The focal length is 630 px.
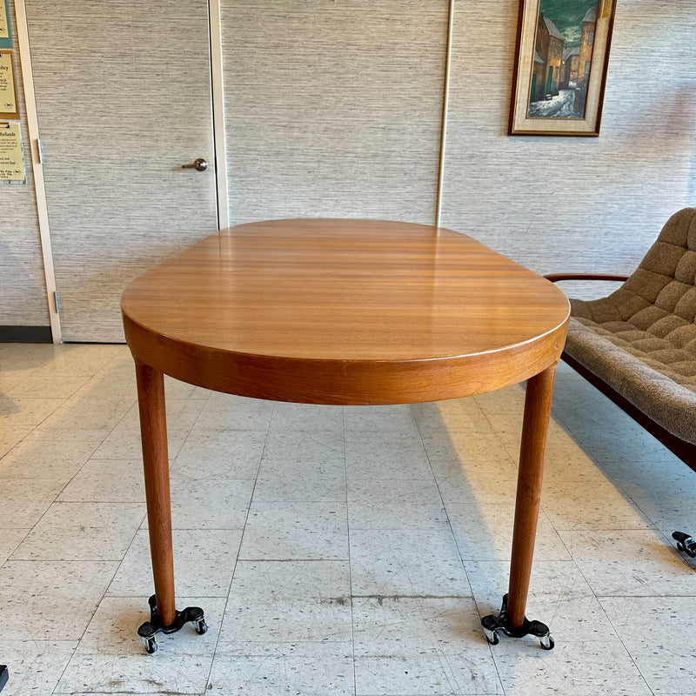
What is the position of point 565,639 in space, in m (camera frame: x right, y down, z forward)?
(0.53, 0.71, 1.53)

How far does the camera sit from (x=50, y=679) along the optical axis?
1.39 metres

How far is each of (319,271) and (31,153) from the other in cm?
259

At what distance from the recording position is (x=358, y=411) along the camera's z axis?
296 cm

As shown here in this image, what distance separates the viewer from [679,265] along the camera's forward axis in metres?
2.94

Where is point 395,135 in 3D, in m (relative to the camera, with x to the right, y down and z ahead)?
(0.27, -1.22, 3.60)

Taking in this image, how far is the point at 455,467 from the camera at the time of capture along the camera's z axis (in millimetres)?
2412

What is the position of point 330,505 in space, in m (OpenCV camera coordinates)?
(-0.06, 0.53, 2.13)

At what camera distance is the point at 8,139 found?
3.57 meters

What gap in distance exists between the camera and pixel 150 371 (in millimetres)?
1345

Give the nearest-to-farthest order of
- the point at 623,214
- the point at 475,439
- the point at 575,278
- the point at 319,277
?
the point at 319,277 < the point at 475,439 < the point at 575,278 < the point at 623,214

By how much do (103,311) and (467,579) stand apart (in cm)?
291

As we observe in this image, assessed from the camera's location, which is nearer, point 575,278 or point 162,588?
point 162,588

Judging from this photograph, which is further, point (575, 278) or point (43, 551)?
point (575, 278)

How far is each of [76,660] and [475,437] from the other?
1750 mm

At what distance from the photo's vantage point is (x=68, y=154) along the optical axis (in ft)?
11.8

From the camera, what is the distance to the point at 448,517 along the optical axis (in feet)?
6.79

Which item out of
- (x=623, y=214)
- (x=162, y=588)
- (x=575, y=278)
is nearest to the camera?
(x=162, y=588)

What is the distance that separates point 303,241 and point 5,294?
2.28 metres

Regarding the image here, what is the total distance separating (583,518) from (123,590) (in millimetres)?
1434

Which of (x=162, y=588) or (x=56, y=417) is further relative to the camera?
(x=56, y=417)

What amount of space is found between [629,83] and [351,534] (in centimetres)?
304

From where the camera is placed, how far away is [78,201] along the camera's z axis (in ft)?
12.0
